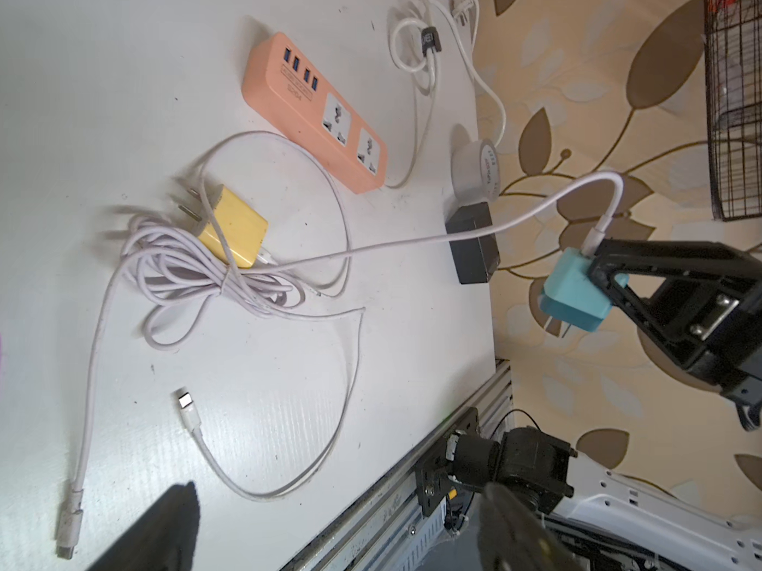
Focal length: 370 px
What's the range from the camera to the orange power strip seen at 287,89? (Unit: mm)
285
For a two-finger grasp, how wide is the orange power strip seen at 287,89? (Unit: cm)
5.8
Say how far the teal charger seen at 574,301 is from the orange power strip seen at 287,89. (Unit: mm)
266
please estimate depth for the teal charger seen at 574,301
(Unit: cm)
27.2
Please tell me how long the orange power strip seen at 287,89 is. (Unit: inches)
6.2
